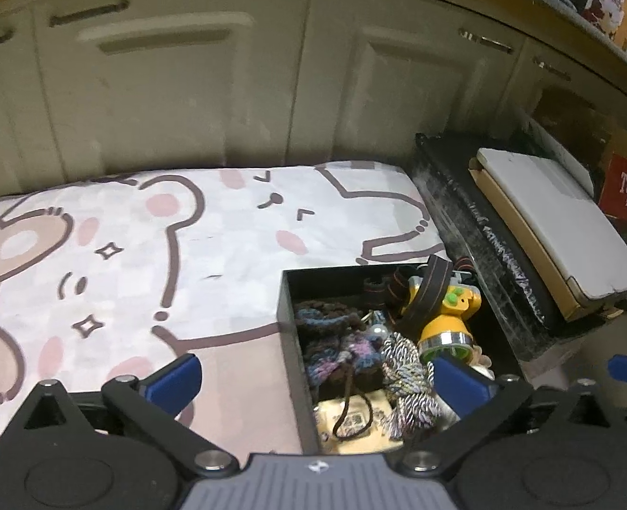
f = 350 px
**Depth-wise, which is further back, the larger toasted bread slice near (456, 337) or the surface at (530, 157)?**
No larger toasted bread slice in view, so I can't say.

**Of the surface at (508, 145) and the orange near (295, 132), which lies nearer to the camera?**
I can't spot any orange.

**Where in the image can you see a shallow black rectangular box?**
(289, 332)

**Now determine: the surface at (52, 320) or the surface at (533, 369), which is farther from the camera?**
The surface at (533, 369)

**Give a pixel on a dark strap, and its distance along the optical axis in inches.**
(428, 295), 11 inches

